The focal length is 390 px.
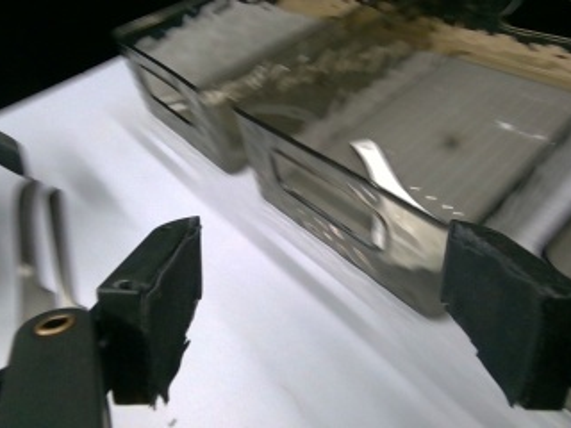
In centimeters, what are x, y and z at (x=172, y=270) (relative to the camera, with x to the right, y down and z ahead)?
(-2.2, 1.1, 7.6)

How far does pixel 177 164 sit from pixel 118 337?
0.264 m

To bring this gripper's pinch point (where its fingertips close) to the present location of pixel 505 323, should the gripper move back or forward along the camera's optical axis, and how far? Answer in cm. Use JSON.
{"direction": "back", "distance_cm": 3.8}

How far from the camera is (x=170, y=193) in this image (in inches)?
11.64

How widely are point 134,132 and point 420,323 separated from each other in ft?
0.972

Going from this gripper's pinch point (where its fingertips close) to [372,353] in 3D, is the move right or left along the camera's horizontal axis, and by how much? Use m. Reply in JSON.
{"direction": "right", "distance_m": 0.035}

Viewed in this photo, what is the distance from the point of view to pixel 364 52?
1.061 feet

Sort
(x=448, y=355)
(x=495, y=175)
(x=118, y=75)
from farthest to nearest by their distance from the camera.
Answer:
1. (x=118, y=75)
2. (x=495, y=175)
3. (x=448, y=355)

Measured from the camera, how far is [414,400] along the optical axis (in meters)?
0.175

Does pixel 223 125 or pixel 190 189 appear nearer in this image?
pixel 223 125

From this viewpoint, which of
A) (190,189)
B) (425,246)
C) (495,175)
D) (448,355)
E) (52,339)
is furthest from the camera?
(190,189)

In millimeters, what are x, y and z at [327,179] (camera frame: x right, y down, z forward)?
(20, -17, 187)

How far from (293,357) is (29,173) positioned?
30.0cm

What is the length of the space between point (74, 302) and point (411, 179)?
23.5 cm

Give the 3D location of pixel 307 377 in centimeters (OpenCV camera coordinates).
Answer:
(1.1, 8.0, 19.0)

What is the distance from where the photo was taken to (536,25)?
31.5cm

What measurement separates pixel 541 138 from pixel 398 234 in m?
0.167

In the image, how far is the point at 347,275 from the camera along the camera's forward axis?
22.2 centimetres

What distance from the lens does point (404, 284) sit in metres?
0.194

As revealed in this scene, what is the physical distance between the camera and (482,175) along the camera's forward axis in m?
0.252

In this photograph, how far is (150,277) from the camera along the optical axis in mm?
69

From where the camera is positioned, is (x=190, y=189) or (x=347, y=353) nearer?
(x=347, y=353)

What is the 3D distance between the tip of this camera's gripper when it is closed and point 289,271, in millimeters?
122

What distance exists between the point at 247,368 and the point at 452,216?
147mm

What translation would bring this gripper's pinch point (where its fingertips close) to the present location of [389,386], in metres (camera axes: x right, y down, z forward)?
(0.041, 0.072, 0.068)

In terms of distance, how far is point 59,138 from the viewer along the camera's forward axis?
377 millimetres

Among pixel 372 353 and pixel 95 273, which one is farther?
pixel 95 273
